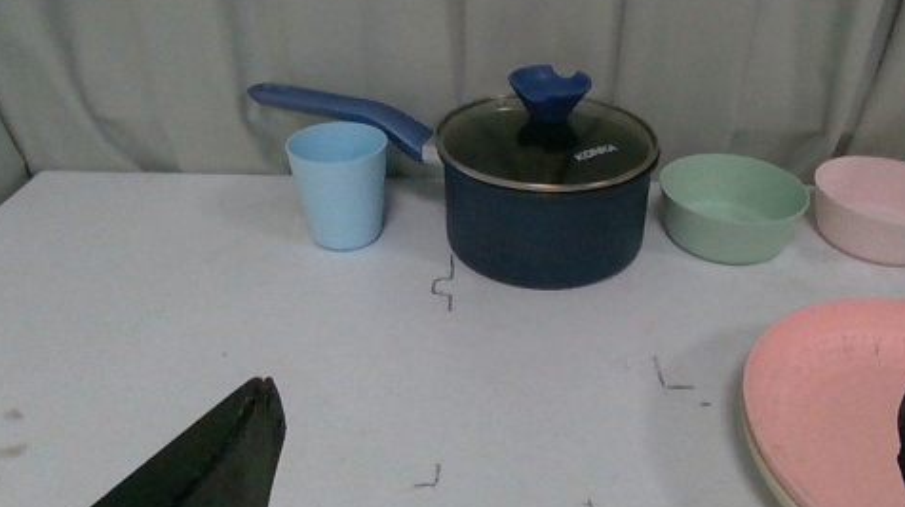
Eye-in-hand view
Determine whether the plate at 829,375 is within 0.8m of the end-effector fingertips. Yes.
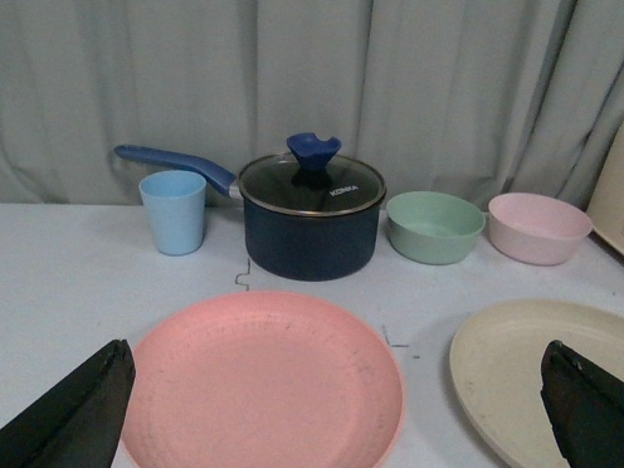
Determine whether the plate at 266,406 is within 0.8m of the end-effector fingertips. Yes.
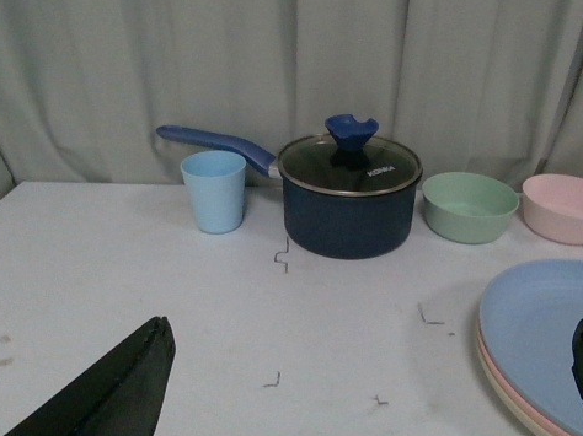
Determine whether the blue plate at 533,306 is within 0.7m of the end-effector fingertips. Yes.
